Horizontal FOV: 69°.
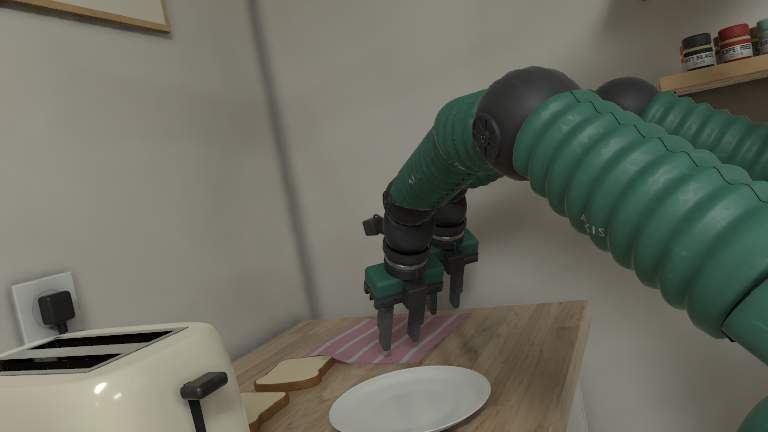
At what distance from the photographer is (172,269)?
0.96 metres

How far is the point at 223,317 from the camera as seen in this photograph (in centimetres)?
105.4

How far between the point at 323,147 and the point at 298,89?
143mm

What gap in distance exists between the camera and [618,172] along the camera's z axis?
343 mm

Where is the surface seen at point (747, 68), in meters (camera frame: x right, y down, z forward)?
(0.462, -0.187, 0.713)

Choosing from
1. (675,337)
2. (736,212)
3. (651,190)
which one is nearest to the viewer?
(736,212)

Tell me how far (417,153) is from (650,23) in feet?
1.96

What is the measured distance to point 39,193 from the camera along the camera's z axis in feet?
2.52

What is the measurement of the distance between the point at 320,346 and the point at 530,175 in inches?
28.68

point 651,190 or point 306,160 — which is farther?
point 306,160

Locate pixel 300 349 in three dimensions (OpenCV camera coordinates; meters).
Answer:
(-0.157, 0.251, 1.055)

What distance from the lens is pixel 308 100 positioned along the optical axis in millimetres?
1253

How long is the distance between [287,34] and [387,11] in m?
0.24

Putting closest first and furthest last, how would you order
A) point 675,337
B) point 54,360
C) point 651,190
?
1. point 651,190
2. point 54,360
3. point 675,337

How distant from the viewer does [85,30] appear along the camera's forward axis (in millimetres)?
872

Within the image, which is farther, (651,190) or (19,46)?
(19,46)

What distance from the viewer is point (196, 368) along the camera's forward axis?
458mm

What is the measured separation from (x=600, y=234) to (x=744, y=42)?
558 mm

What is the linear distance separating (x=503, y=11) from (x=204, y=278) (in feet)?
2.44

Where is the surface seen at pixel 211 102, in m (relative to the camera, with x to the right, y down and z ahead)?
(-0.341, -0.224, 1.109)

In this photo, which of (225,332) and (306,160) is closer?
(225,332)

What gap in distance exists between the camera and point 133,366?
415 mm

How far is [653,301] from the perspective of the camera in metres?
1.02
